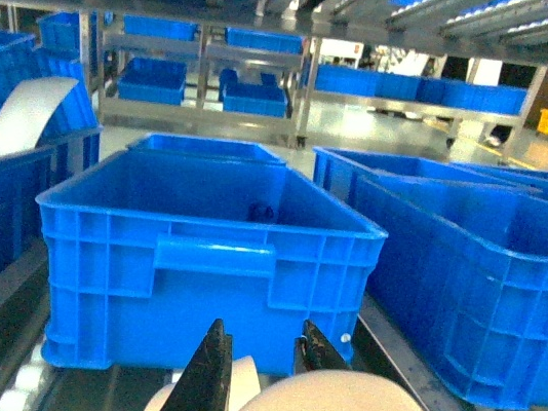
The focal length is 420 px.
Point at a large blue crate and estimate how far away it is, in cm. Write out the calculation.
Position in the image: (168, 244)
Edge pixels: (50, 257), (372, 267)
Size in the image = √((372 - 50)² + (267 - 257)²) = 322 px
True size ≈ 29.1 cm
Depth = focal length · true size / size in the image = 420 · 29.1 / 322 = 38.0 cm
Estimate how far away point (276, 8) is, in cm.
97.1
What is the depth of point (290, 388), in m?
0.07
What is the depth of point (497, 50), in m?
1.07
